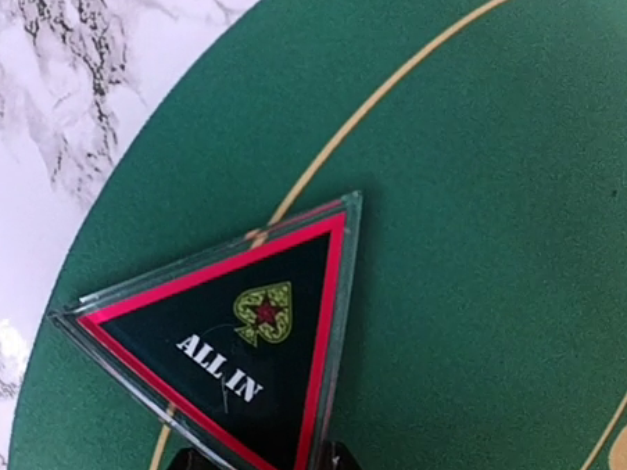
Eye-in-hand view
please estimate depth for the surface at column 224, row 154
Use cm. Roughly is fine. 10 centimeters
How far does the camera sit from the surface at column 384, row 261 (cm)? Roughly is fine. 10 centimeters
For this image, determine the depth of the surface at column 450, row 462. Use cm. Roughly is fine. 10 centimeters
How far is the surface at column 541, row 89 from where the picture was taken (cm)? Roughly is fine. 11 centimeters
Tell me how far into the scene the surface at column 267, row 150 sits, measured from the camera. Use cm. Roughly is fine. 10 centimeters
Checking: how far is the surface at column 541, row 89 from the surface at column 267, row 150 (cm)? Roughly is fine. 7 centimeters
